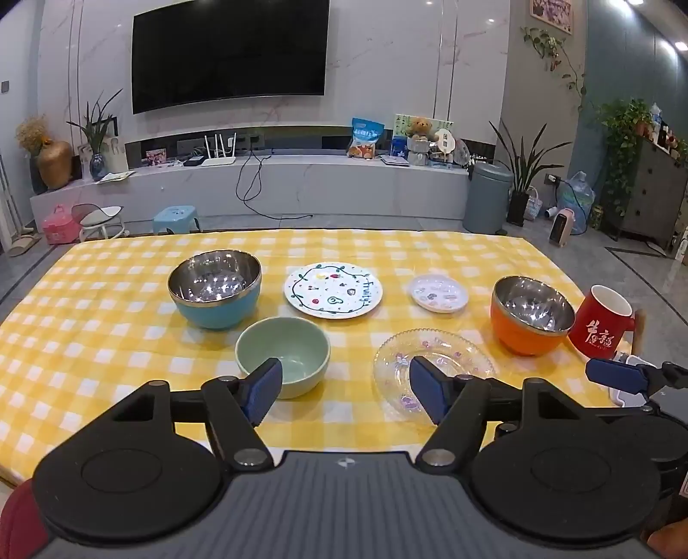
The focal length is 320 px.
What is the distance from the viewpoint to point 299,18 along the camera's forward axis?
1.280m

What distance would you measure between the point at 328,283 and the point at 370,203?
4.551 ft

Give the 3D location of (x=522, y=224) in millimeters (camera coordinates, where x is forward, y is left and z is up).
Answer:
(1910, -1196, 420)

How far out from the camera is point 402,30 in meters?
1.417

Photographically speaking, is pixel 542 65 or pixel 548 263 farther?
pixel 542 65

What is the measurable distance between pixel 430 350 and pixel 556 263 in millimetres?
1565

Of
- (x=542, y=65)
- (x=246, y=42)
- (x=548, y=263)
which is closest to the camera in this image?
(x=548, y=263)

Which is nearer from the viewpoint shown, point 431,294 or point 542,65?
point 431,294

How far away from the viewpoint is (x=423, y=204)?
1.812 metres

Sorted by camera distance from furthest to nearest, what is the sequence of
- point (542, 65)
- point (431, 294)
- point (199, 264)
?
point (542, 65) > point (431, 294) > point (199, 264)

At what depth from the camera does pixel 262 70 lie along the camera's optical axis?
1450 mm

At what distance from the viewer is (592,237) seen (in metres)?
1.935

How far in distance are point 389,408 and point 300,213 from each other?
5.234ft

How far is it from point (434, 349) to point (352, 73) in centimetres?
177.4

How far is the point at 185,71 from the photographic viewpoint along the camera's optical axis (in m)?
1.376

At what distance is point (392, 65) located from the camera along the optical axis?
1554mm

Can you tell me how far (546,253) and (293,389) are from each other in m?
1.814

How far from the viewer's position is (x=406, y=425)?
303mm

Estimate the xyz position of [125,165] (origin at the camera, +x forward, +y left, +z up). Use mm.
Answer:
(1634, 1442, 797)

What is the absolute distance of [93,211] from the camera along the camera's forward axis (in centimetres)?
124.2

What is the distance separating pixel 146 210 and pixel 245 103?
2.869ft

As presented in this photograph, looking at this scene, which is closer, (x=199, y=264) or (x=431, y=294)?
(x=199, y=264)

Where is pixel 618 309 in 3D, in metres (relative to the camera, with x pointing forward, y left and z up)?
(0.357, -0.416, -0.035)
